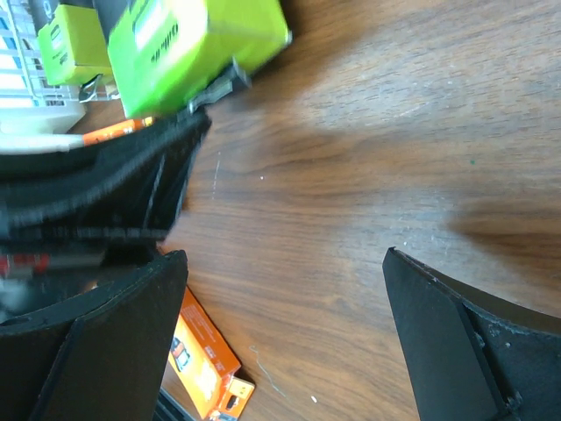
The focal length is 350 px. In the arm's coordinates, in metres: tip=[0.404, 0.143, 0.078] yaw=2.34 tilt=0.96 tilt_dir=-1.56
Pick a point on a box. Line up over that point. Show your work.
Box: pixel (168, 46)
Going straight down, the gripper lands at: (368, 226)
Gap right in the image ≈ -0.067 m
Gap up in the image ≈ 0.092 m
Image right, in the arm's axes = (cos(yaw), sin(yaw)) = (cos(2.34), sin(2.34)) = (-0.696, 0.718)
Image up, in the arm's axes = (-sin(yaw), cos(yaw)) = (-0.718, -0.696)
Move = gap right × image right + gap up × image up = -0.067 × (-0.696, 0.718) + 0.092 × (-0.718, -0.696) = (-0.019, -0.112) m
Goal = tip + move = (0.404, 0.143) + (-0.019, -0.112) = (0.385, 0.031) m
Distance to move = √((-0.019)² + (-0.112)²) = 0.114 m
Lined up before the move (within 0.02 m)? 0.114 ≥ 0.02, so no
